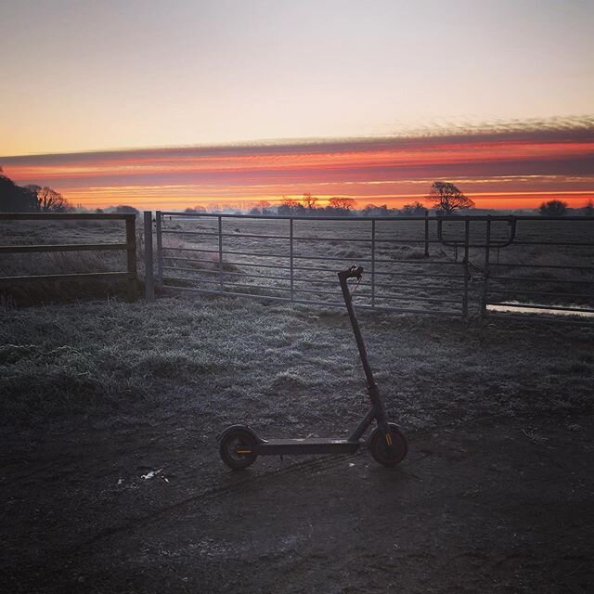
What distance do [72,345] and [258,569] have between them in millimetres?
5021

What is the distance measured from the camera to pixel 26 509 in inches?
133

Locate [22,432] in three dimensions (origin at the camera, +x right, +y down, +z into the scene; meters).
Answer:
(-2.30, 1.14, 4.54)

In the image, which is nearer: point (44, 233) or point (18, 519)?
point (18, 519)

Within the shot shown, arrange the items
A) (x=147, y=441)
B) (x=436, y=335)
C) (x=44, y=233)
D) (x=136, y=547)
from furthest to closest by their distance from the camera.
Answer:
1. (x=44, y=233)
2. (x=436, y=335)
3. (x=147, y=441)
4. (x=136, y=547)

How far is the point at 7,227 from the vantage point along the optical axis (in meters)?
35.0

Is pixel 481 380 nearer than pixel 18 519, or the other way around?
pixel 18 519

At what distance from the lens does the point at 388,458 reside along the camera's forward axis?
3.82 metres

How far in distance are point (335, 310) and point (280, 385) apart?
430 cm

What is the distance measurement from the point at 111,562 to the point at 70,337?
501 cm

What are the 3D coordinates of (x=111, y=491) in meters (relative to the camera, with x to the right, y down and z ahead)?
(-1.23, 1.29, 3.60)

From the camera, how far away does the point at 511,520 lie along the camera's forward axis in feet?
10.5

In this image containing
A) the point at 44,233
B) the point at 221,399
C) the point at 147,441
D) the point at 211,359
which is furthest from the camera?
the point at 44,233

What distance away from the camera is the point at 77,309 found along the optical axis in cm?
939

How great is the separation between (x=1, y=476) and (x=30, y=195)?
53496 mm

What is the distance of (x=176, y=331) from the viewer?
792 centimetres

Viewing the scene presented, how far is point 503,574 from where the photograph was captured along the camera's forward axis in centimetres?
271

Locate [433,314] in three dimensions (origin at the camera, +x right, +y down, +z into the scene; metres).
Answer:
(2.24, 0.28, 8.84)

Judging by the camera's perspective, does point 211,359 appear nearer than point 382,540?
No

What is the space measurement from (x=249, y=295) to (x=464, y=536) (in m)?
7.79

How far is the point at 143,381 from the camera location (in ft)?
18.5

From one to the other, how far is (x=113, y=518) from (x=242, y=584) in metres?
1.05

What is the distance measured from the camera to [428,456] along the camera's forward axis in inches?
161
